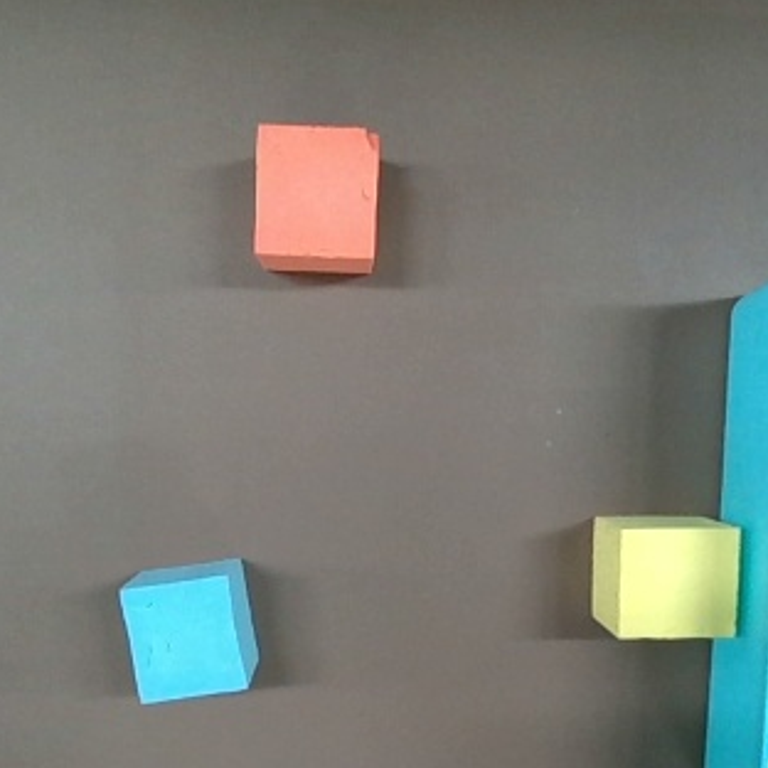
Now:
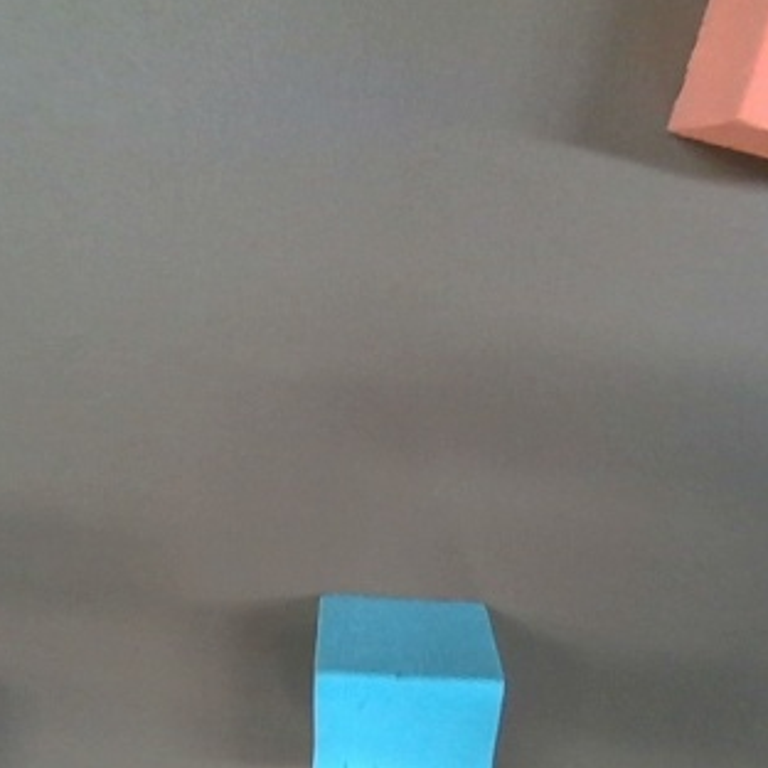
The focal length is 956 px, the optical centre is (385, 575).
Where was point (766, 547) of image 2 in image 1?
[401, 487]
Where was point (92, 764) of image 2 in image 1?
[23, 716]
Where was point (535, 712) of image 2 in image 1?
[293, 624]
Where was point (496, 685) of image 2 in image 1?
[226, 577]
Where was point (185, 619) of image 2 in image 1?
[63, 603]
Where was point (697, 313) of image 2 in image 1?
[313, 360]
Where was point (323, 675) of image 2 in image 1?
[124, 590]
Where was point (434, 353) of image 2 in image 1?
[171, 413]
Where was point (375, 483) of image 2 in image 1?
[157, 495]
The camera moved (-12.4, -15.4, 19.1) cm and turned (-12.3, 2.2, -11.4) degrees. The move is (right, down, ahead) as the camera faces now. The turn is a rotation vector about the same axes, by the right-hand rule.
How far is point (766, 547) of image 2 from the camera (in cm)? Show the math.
Same point in image 1: (401, 487)
Lens distortion: small
Corrected for the turn = (401, 487) rotated by (12.3, -2.2, 11.4) degrees = (403, 275)
Shift in x = 403 − 766 = -363 px
Pixels from centre = 403 − 385 = 18 px
Depth = (focal length × move right − pixels from centre × move ahead) ÷ shift = (956 × (-12.4) − 18 × 19.1) ÷ (-363) = (-11854.4 − 343.8) ÷ (-363) = -12198.2 ÷ (-363) = 33.6 cm
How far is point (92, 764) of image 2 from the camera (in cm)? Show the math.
Same point in image 1: (23, 716)
Lens distortion: small
Corrected for the turn = (23, 716) rotated by (12.3, -2.2, 11.4) degrees = (-20, 432)
Shift in y = 432 − 764 = -332 px
Pixels from centre = 432 − 575 = -143 px
Depth = (focal length × move down − pixels from centre × move ahead) ÷ shift = (956 × (-15.4) − (-143) × 19.1) ÷ (-332) = (-14722.4 − (-2731.3)) ÷ (-332) = -11991.1 ÷ (-332) = 36.1 cm
